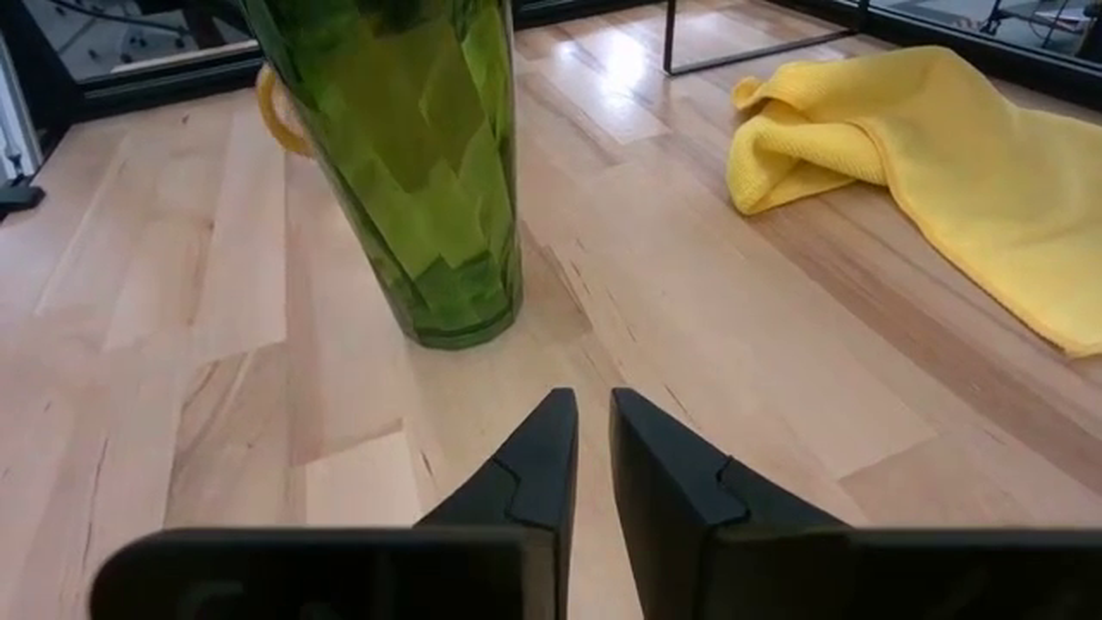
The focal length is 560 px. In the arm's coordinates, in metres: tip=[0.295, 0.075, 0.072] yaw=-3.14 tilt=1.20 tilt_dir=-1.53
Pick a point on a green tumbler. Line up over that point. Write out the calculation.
Green tumbler: at (391, 68)
Going straight down, the gripper lands at: (610, 601)
Offset right in the image ~ -0.053 m
Offset up in the image ~ 0.103 m
Image right, in the arm's axes = (cos(yaw), sin(yaw)) = (cos(-3.14), sin(-3.14)) = (-1.000, -0.002)
Image up, in the arm's axes = (-sin(yaw), cos(yaw)) = (0.002, -1.000)
Move = offset right * image right + offset up * image up = -0.053 * (-1.000, -0.002) + 0.103 * (0.002, -1.000) = (0.053, -0.103) m
New position = tip + move = (0.295, 0.075) + (0.053, -0.103) = (0.348, -0.028) m
Length of the move = sqrt(0.053**2 + (-0.103)**2) = 0.116 m
Lined up before the move (within 0.02 m)? 0.116 >= 0.02, so no
